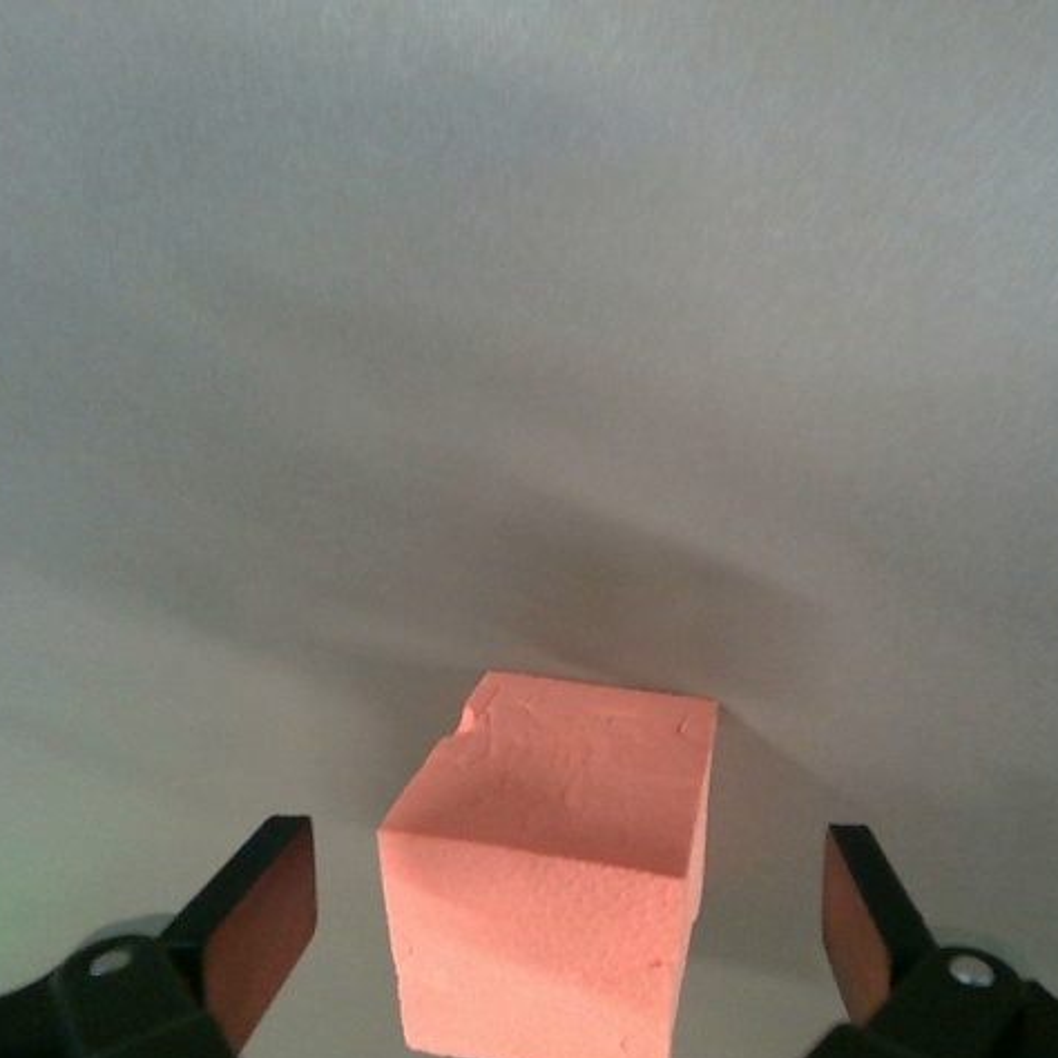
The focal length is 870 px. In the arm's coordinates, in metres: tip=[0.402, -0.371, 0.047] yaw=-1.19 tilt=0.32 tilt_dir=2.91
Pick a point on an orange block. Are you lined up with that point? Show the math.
Orange block: pixel (552, 893)
Going straight down, the gripper lands at: (570, 872)
Offset right in the picture ~ -0.001 m
Offset up in the picture ~ 0.003 m
Picture right, in the arm's axes = (cos(yaw), sin(yaw)) = (cos(-1.19), sin(-1.19)) = (0.372, -0.928)
Picture up, in the arm's axes = (-sin(yaw), cos(yaw)) = (0.928, 0.372)
Move = offset right * picture right + offset up * picture up = -0.001 * (0.372, -0.928) + 0.003 * (0.928, 0.372) = (0.002, 0.002) m
New position = tip + move = (0.402, -0.371) + (0.002, 0.002) = (0.404, -0.369) m
Distance to move = sqrt(0.002**2 + 0.002**2) = 0.003 m
Lined up (within 0.02 m)? 0.003 < 0.02, so yes
